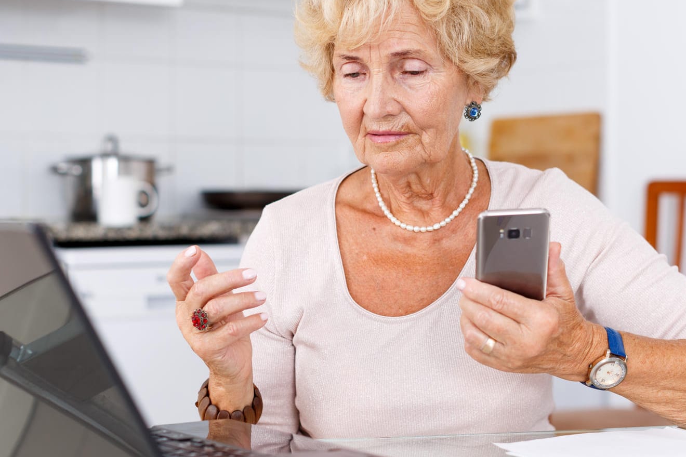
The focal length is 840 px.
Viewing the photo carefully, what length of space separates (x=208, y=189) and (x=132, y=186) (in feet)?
1.70

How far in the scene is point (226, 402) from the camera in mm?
1071

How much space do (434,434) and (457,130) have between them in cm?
47

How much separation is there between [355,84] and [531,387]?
49 centimetres

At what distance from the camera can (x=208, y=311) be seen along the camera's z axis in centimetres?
93

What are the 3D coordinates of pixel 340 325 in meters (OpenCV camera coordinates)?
(0.00, 0.14, 1.20)

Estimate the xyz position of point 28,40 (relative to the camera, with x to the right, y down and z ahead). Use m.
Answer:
(-1.04, -0.62, 2.78)

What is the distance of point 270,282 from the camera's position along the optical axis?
1.24m

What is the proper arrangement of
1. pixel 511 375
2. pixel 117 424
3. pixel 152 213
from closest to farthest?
pixel 117 424, pixel 511 375, pixel 152 213

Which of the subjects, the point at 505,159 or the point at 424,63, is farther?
the point at 505,159

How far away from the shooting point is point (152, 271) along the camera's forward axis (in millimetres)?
2413

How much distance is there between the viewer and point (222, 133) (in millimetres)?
3078

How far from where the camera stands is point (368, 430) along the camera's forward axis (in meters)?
1.16

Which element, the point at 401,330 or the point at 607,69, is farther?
the point at 607,69

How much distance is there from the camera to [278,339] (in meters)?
1.23

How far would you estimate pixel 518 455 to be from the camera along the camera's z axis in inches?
31.8

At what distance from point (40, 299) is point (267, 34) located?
2699 millimetres

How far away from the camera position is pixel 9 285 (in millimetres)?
577

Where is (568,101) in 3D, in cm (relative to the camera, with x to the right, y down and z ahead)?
(78, -44, 289)

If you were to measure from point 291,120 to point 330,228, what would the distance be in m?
1.97

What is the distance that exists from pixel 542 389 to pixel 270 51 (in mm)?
2220

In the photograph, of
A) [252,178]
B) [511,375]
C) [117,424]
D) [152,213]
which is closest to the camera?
[117,424]
